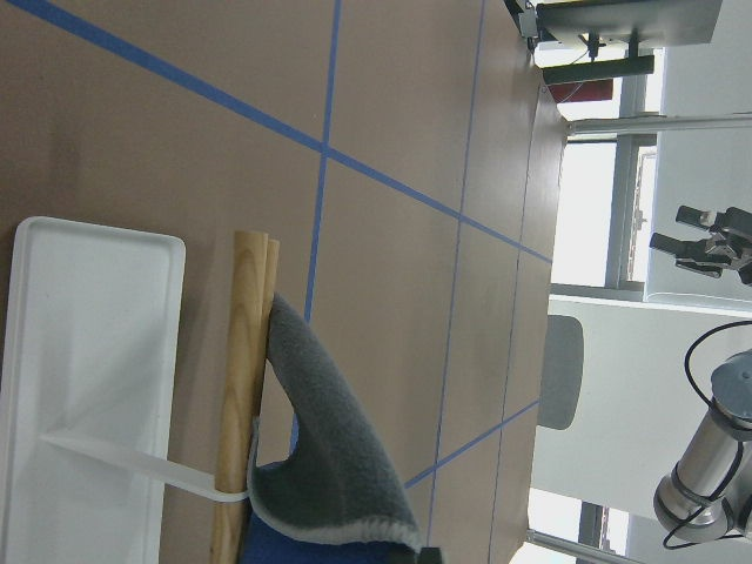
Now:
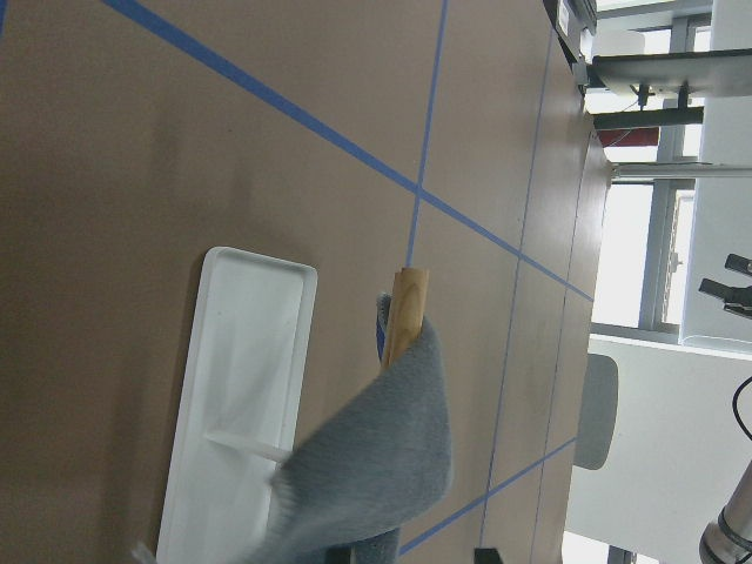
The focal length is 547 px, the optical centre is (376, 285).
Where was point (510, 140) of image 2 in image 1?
[441, 94]
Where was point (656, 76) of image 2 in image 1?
[604, 24]
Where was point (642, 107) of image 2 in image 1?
[592, 58]
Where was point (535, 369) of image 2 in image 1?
[486, 335]
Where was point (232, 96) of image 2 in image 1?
[40, 36]
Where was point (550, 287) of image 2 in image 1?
[499, 249]
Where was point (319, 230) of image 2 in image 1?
[188, 196]
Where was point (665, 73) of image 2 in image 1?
[613, 20]
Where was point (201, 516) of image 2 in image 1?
[47, 527]
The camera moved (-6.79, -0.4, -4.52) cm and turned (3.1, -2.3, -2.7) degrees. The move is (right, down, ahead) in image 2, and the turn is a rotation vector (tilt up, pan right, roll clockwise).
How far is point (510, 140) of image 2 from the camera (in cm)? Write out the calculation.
Match in image 1: (441, 94)
Lens distortion: small
Corrected for the turn = (441, 94) rotated by (-3.1, 2.3, 2.7) degrees = (470, 129)
Shift in x = 470 - 510 = -40 px
Pixels from centre = 470 - 376 = 94 px
Depth = (focal length · move right - pixels from centre · move ahead) / shift = (547 · (-6.79) - 94 · (-4.52)) / (-40) = (-3714.13 - (-424.88)) / (-40) = -3289.25 / (-40) = 82.2 cm
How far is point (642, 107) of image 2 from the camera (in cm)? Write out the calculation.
Match in image 1: (592, 58)
Lens distortion: small
Corrected for the turn = (592, 58) rotated by (-3.1, 2.3, 2.7) degrees = (623, 99)
Shift in x = 623 - 642 = -19 px
Pixels from centre = 623 - 376 = 247 px
Depth = (focal length · move right - pixels from centre · move ahead) / shift = (547 · (-6.79) - 247 · (-4.52)) / (-19) = (-3714.13 - (-1116.44)) / (-19) = -2597.69 / (-19) = 136.7 cm
